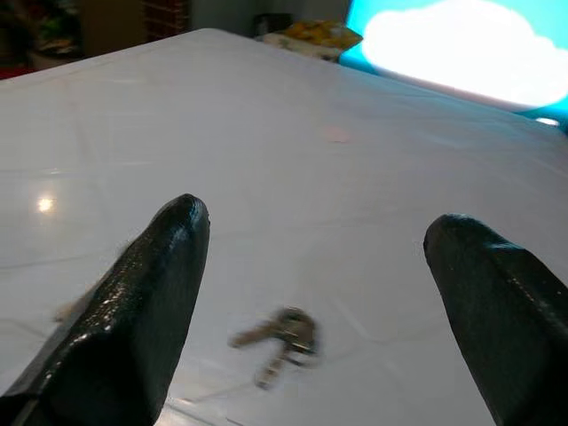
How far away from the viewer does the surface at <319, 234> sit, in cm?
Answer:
About 28.8cm.
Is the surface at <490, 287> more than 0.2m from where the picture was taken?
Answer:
No.
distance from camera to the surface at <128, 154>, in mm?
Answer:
About 336mm.
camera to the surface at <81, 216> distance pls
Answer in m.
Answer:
About 0.259m.
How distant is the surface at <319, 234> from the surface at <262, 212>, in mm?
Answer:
About 51mm.
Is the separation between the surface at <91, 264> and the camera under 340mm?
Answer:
Yes.
